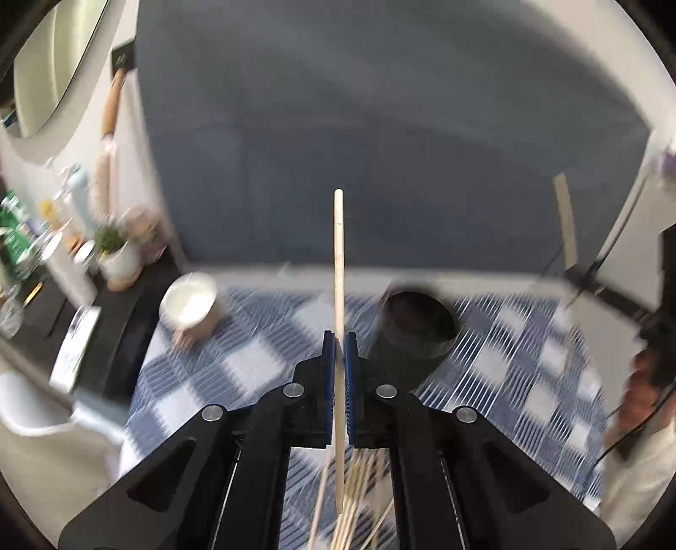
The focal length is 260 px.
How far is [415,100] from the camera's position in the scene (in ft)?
0.951

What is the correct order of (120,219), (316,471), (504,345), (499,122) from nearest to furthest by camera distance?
(316,471), (499,122), (120,219), (504,345)

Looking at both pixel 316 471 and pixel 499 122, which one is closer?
pixel 316 471

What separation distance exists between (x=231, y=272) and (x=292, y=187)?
0.795ft

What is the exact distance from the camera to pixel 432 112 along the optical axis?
0.987 feet

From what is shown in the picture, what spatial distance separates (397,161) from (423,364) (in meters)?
0.288

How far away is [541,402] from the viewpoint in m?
0.336

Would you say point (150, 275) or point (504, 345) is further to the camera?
point (504, 345)

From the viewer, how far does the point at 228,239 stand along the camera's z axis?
0.465 meters

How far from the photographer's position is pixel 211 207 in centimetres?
41.2

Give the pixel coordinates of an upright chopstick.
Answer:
(338, 262)

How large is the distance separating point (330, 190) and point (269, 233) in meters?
0.140

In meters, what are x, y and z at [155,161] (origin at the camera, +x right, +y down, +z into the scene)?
(-0.311, -0.196, 0.335)

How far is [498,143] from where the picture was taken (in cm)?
32.4

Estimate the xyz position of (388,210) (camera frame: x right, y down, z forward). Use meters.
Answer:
(0.089, -0.111, 0.429)

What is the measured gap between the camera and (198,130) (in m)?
0.310

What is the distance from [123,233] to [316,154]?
0.364 meters

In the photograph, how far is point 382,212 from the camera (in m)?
0.431
